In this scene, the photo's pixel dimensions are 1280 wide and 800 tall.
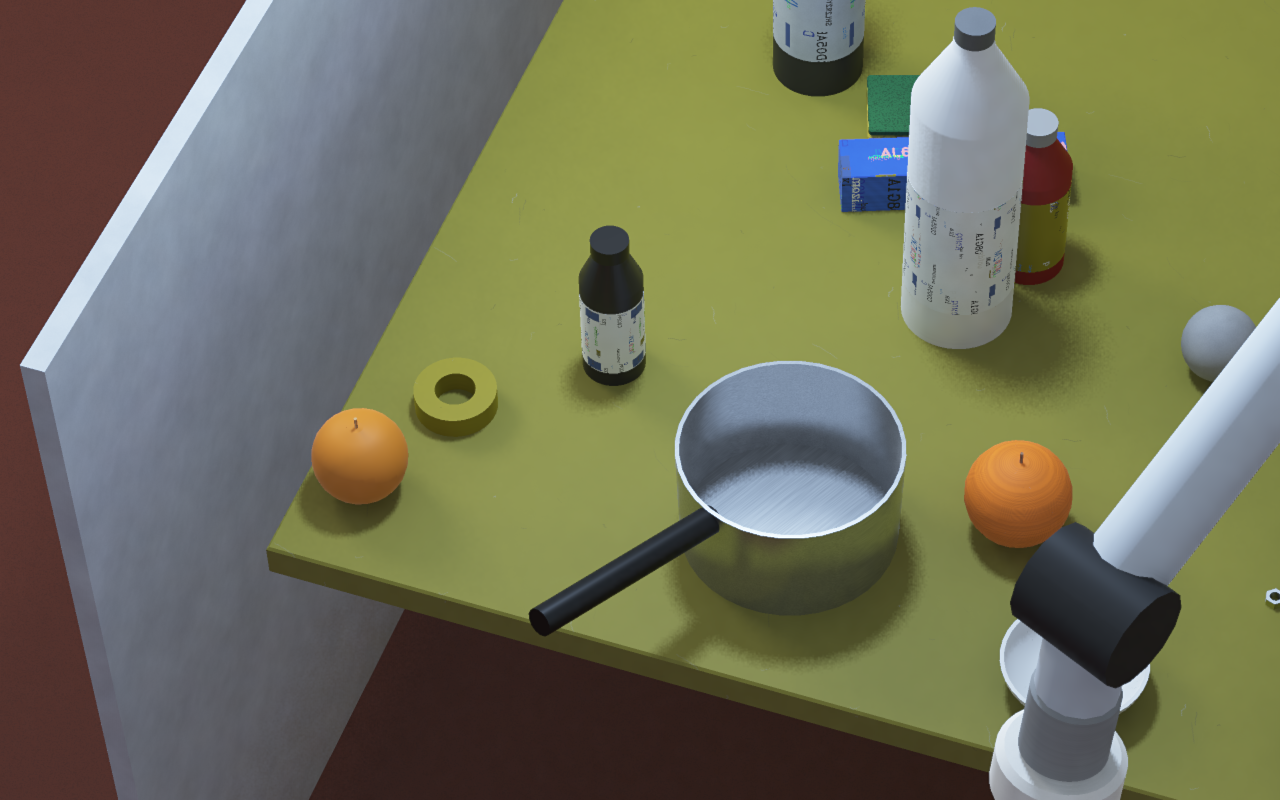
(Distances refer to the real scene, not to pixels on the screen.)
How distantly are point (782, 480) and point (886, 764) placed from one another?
83.7cm

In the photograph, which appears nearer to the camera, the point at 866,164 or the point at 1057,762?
the point at 1057,762

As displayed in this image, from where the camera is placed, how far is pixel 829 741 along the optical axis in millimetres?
3581

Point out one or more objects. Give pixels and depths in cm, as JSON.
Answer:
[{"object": "ball", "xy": [1214, 339], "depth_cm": 280.6}, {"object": "bottle", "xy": [1043, 201], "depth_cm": 284.6}]

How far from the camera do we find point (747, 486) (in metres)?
2.79

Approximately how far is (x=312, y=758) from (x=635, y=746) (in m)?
0.32

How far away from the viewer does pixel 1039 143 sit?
281.8 centimetres

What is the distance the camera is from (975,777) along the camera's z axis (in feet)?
11.64

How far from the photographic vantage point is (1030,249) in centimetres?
288.7

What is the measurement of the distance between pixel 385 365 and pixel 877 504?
44.6 centimetres

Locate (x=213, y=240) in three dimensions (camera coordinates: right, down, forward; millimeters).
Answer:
(-341, -128, 2932)

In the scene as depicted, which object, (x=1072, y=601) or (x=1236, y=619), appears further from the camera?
(x=1236, y=619)

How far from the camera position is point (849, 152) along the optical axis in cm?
296.2

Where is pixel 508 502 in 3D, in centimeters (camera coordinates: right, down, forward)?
(-10.0, 7.8, 278.5)

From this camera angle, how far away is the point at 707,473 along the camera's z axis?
279.3cm

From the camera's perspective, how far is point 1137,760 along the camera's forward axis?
261.8 cm

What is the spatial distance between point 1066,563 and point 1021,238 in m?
0.84

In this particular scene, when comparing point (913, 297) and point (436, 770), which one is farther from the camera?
point (436, 770)
